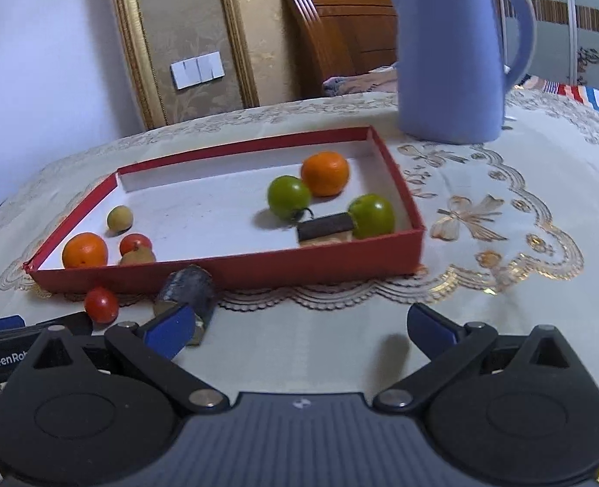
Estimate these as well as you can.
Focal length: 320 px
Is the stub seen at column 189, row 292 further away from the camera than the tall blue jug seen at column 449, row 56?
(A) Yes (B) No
(B)
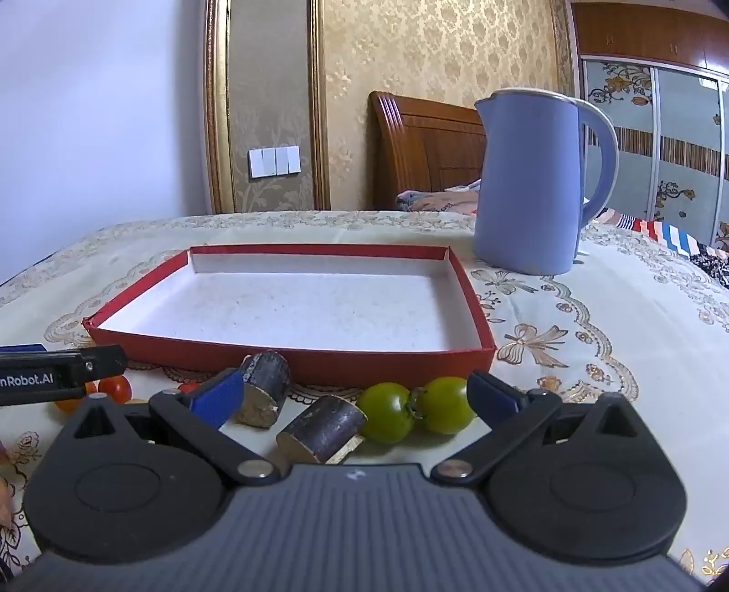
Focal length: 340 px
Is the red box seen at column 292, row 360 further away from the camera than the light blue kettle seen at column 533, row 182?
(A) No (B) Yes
(A)
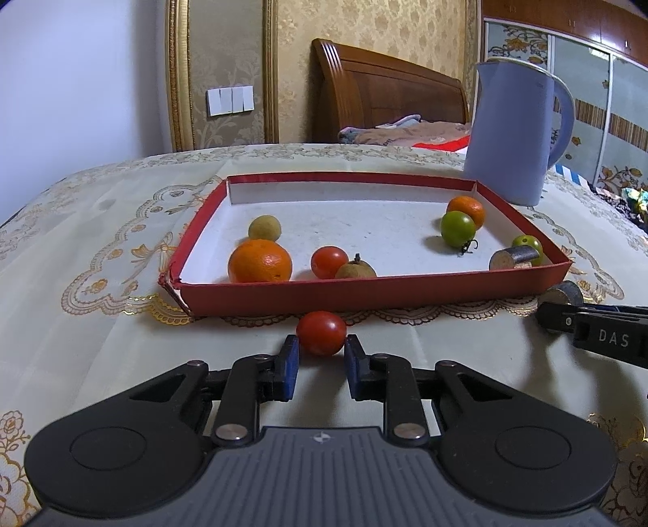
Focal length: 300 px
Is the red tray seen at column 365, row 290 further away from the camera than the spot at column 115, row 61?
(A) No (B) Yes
(A)
